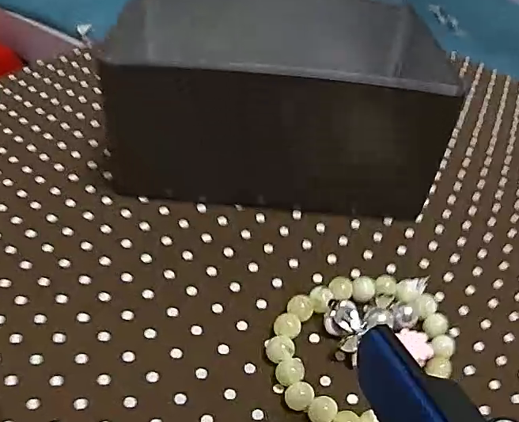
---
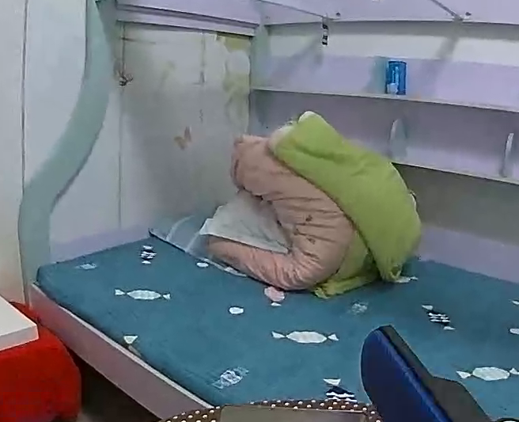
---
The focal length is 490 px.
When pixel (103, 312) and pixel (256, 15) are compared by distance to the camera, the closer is pixel (103, 312).
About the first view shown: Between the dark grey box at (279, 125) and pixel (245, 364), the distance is 0.088 meters.
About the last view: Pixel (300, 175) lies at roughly 1.568 meters from the camera.
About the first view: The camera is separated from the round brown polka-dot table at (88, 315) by 0.168 meters.
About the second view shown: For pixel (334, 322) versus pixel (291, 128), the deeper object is pixel (291, 128).
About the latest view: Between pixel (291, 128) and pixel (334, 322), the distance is 0.656 meters.
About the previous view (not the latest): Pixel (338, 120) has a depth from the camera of 0.180 meters.
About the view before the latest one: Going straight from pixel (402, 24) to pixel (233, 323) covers 0.173 meters.
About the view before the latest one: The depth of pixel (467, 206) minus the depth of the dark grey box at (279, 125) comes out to 0.046 meters.
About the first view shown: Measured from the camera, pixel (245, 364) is 0.162 meters away.
